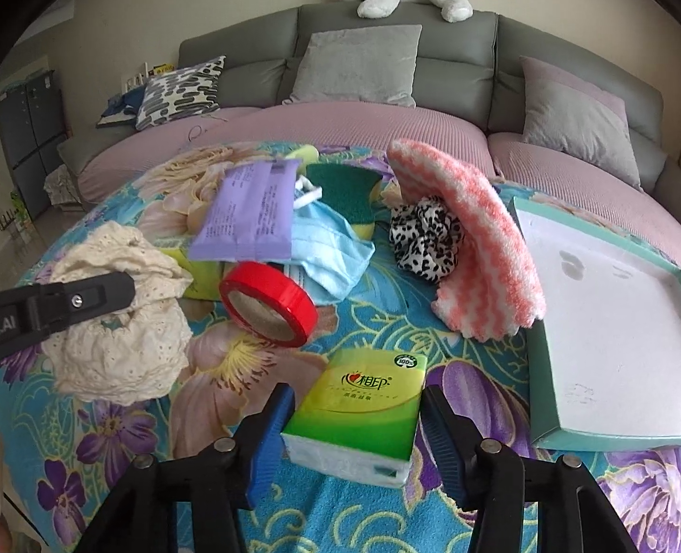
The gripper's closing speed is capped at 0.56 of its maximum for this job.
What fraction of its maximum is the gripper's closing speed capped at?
The closing speed is capped at 0.56 of its maximum.
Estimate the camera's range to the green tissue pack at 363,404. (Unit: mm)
101 millimeters from the camera.
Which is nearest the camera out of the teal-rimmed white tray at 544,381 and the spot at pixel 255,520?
The spot at pixel 255,520, by the look of it.
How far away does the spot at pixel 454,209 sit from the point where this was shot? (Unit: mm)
183 millimeters or so.
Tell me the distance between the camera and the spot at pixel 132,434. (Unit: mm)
117 millimeters or so.
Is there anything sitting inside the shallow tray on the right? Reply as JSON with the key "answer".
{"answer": "no"}
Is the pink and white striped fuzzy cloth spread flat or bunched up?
bunched up
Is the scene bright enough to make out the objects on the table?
yes, well enough lit
